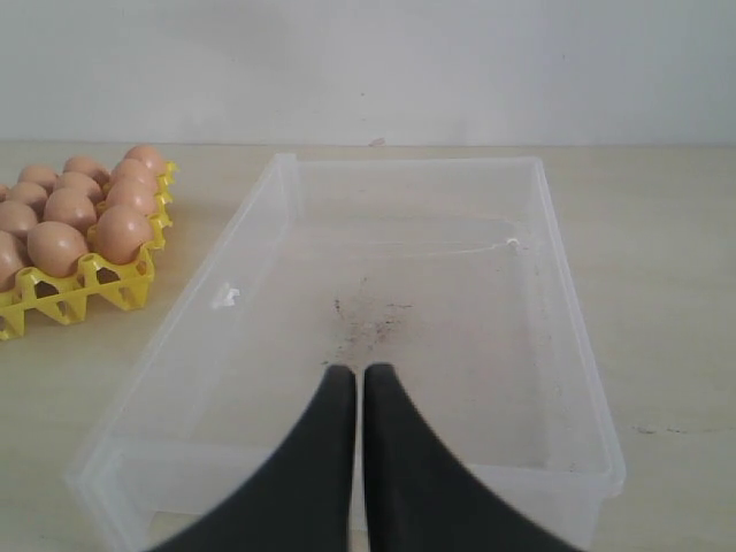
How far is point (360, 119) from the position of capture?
27.19 inches

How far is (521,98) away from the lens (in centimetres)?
62.3

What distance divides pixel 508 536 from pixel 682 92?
626 millimetres

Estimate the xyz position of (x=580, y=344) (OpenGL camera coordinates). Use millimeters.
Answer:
(112, -49, -298)

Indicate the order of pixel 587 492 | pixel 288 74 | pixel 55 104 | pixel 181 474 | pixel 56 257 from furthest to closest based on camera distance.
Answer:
pixel 55 104 → pixel 288 74 → pixel 56 257 → pixel 181 474 → pixel 587 492

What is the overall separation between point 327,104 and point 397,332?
0.38 m

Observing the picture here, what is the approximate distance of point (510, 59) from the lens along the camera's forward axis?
0.60m

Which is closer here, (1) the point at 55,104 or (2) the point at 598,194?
(2) the point at 598,194

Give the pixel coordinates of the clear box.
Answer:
(572, 312)

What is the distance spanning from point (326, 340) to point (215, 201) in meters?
0.28

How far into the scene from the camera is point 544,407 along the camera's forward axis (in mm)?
339

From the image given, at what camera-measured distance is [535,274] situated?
0.45 meters

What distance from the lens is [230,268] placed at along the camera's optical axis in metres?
0.43

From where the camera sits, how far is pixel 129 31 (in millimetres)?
713

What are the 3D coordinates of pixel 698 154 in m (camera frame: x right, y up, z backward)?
(0.346, 0.101, -0.595)

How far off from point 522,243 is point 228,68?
1.407ft

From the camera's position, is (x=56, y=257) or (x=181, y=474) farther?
(x=56, y=257)

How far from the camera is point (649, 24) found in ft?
1.79
